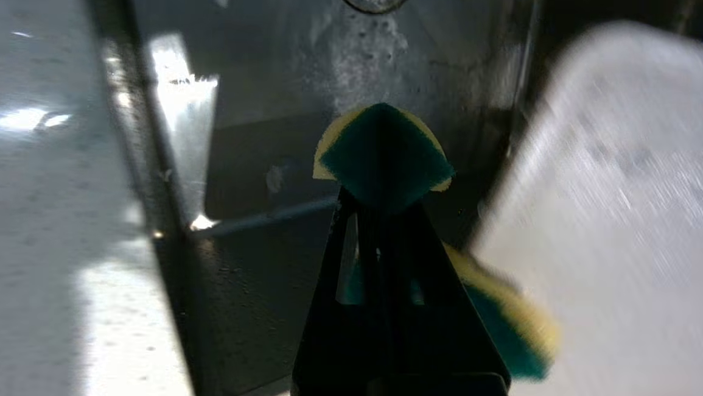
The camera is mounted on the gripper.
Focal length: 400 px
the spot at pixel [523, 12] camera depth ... 0.54 m
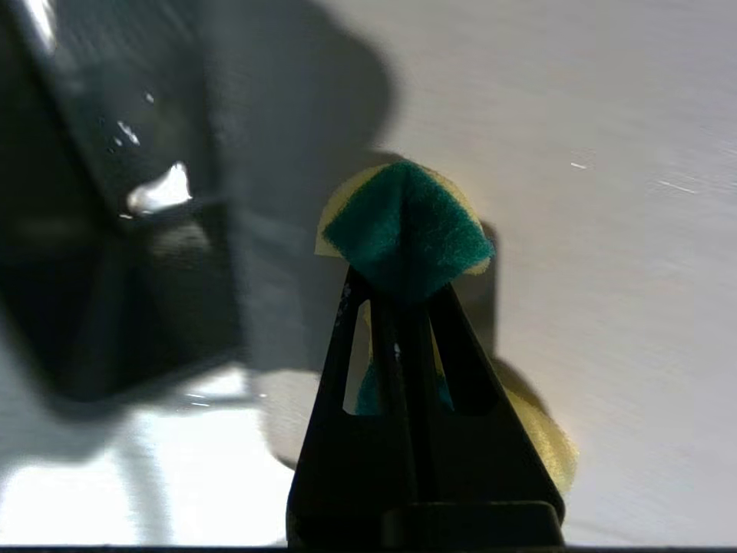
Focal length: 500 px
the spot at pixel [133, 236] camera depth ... 0.18 m
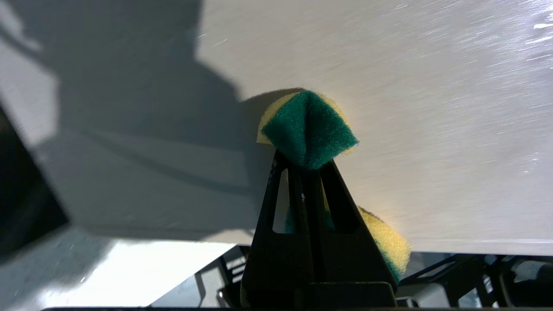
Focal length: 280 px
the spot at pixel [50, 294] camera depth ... 0.22 m
